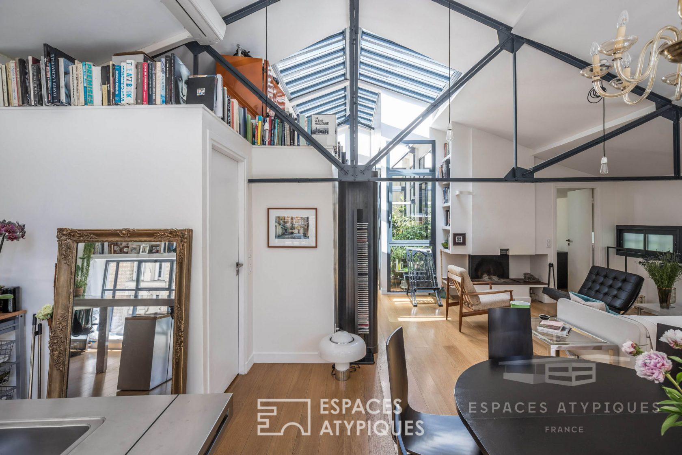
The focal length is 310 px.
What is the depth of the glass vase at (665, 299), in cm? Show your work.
Edge pixels: (666, 287), (666, 309)
Real size ≈ 27.5 cm
Apparent size = 309 - 287 = 22 px
Depth = focal length * real size / apparent size = 310 * 27.5 / 22 = 387.5 cm
